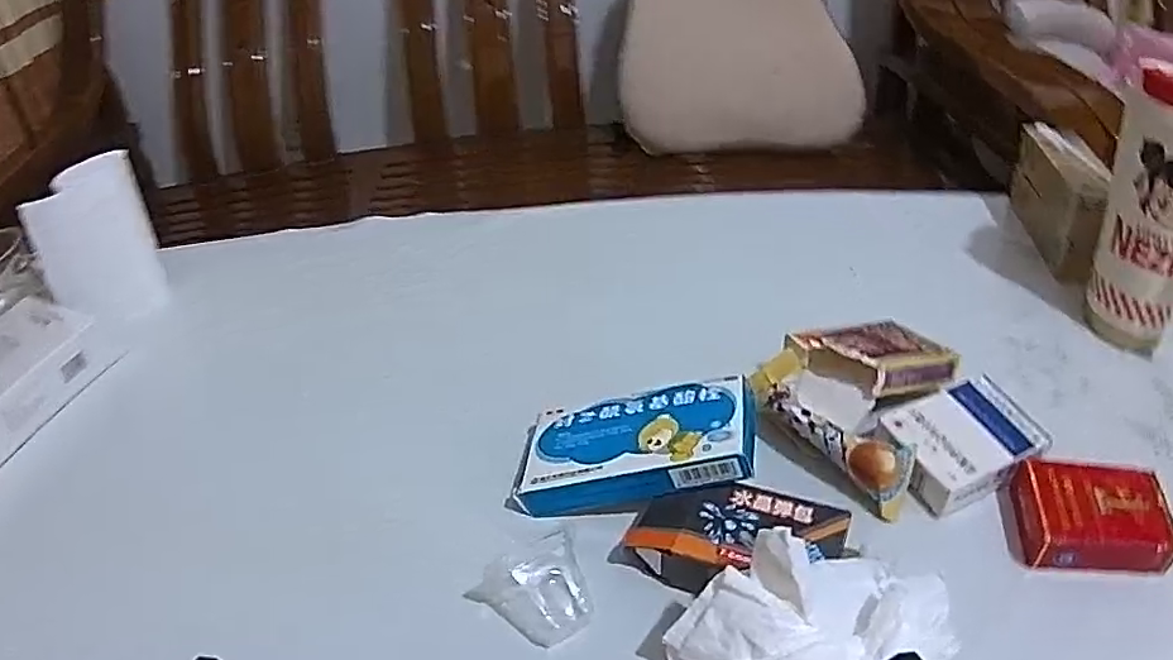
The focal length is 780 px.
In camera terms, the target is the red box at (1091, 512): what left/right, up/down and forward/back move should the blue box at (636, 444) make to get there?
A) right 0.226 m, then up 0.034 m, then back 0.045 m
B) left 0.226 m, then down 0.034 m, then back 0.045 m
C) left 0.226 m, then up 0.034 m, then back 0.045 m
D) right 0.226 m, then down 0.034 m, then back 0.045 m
D
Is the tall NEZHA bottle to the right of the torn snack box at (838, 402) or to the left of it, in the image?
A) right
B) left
A
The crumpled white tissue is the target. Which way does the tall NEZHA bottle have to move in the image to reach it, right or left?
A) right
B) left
B
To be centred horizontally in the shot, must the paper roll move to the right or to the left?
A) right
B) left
A
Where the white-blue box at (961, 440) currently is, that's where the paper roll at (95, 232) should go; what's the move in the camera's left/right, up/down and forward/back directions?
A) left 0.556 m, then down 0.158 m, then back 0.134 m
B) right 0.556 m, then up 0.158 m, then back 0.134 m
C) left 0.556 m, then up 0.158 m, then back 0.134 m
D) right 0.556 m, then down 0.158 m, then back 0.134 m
D
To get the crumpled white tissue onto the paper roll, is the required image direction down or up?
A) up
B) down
A
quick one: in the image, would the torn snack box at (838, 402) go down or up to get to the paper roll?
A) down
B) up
B
